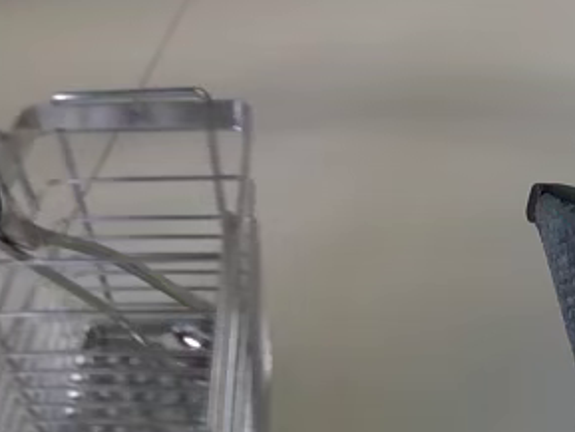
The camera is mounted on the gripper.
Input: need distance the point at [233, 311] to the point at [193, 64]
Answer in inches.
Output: 15.0
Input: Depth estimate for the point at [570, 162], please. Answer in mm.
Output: 449
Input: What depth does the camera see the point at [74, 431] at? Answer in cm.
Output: 31.7
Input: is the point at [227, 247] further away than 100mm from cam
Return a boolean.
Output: true
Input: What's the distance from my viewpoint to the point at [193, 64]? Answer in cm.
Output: 56.2
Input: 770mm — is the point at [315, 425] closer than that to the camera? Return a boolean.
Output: true
